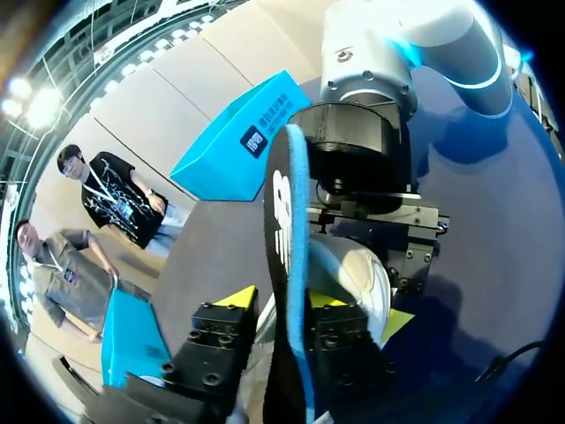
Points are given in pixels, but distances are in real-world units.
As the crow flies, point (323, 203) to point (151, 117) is 73 in.
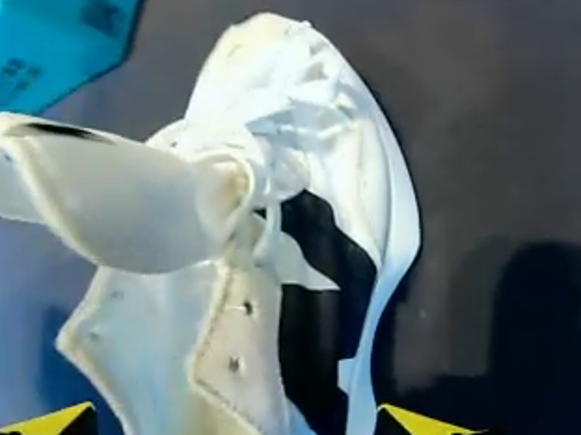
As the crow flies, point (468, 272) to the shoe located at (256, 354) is 5 in.
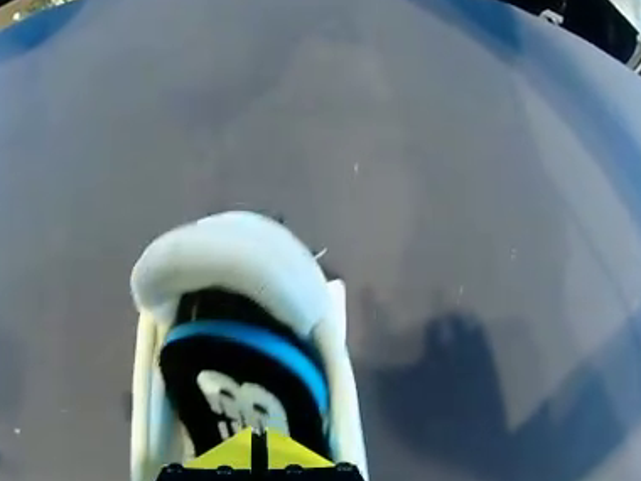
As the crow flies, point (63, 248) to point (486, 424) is 11 in.
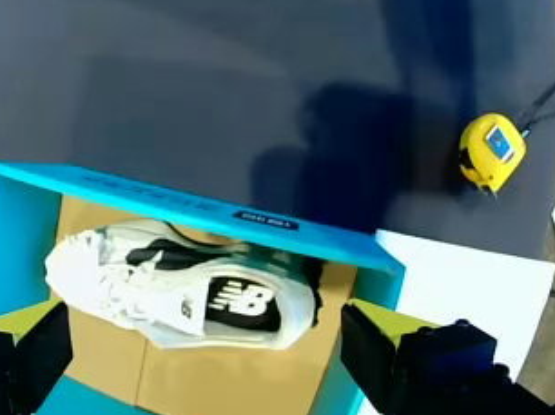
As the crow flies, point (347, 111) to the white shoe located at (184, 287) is 9 in.
